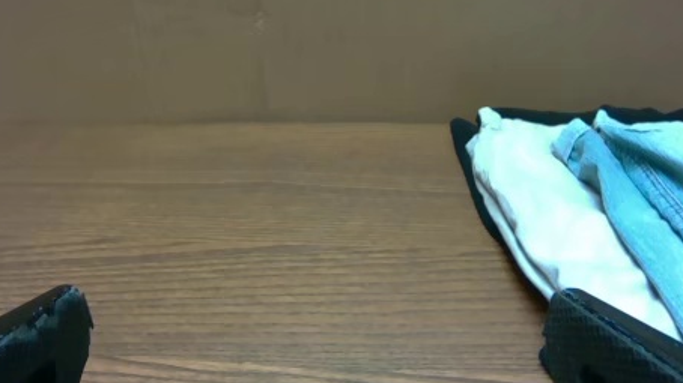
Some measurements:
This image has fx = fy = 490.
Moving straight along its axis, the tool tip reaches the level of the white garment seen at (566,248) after 197 mm.
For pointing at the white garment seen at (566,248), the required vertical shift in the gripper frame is down.
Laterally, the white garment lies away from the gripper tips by 168 mm to the right.
